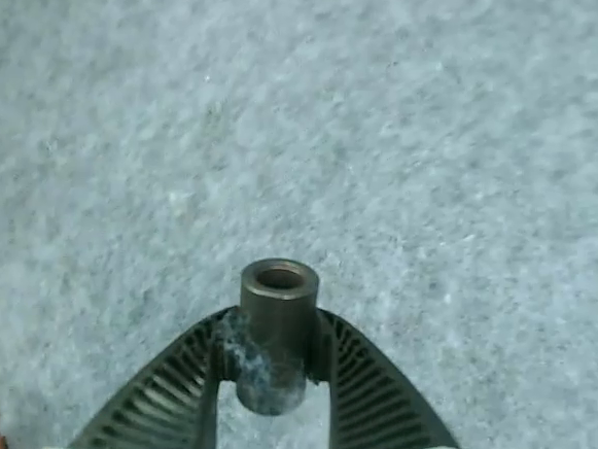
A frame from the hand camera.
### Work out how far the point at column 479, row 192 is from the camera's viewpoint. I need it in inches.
6.1 in

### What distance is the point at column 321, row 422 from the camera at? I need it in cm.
16.8 cm

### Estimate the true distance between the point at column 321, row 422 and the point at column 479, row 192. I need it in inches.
3.9 in

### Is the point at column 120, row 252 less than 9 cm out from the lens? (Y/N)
N

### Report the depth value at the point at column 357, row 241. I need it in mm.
165 mm

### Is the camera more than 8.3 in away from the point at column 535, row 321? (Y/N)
N

